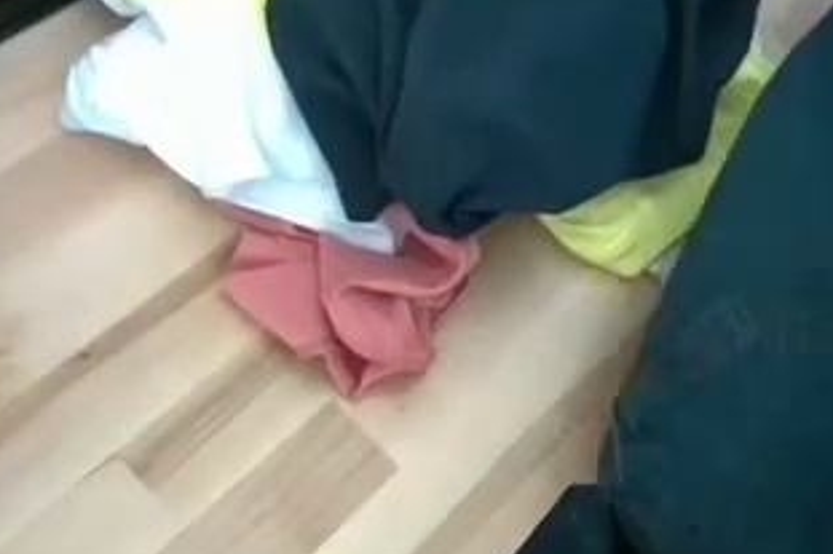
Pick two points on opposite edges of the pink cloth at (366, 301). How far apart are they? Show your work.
Physical size ≈ 9.3 cm
Edge pixels: (234, 301), (453, 301)
Size in pixels = 453 - 234 = 219 px
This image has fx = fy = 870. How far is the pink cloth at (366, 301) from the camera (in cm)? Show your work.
Distance = focal length × physical size / size in pixels = 870 × 9.3 / 219 = 36.9 cm
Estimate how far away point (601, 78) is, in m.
0.353
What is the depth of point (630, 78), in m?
0.364
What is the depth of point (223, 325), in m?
0.375
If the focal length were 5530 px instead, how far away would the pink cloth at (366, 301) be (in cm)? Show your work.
Distance = focal length × physical size / size in pixels = 5530 × 9.3 / 219 = 234.8 cm
